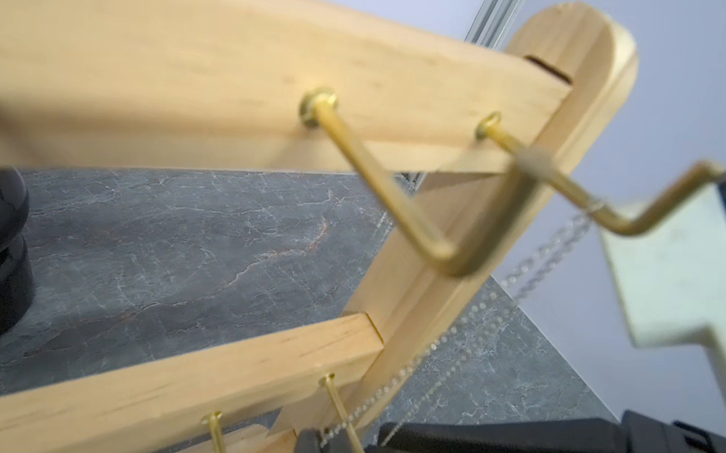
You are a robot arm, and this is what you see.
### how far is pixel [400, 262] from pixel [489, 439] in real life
about 5.4 cm

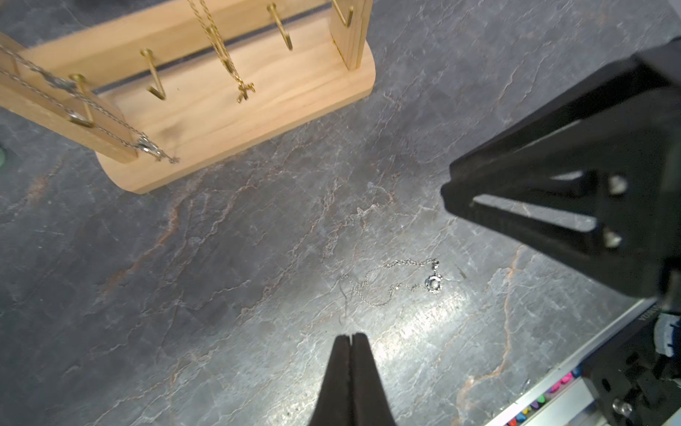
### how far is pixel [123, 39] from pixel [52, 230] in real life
about 17.1 cm

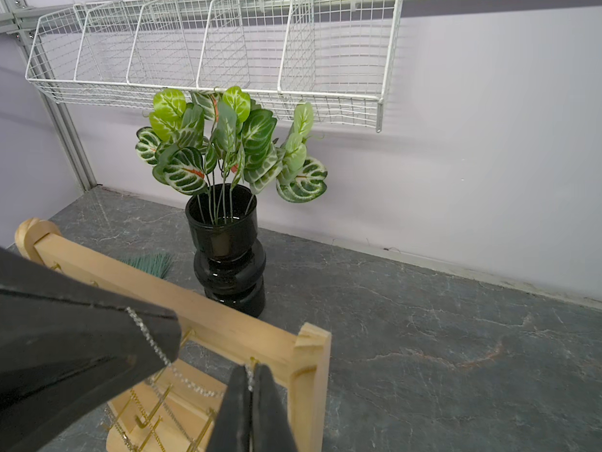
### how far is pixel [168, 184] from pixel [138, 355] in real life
about 27.9 cm

